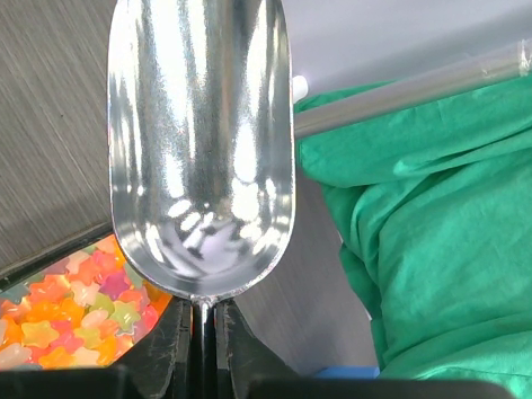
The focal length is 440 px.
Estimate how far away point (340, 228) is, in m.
0.449
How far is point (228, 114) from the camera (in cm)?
13.9
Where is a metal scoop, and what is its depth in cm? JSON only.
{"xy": [202, 105], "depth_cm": 13.9}
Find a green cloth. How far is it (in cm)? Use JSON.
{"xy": [450, 192], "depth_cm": 38.1}
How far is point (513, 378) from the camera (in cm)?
27.4
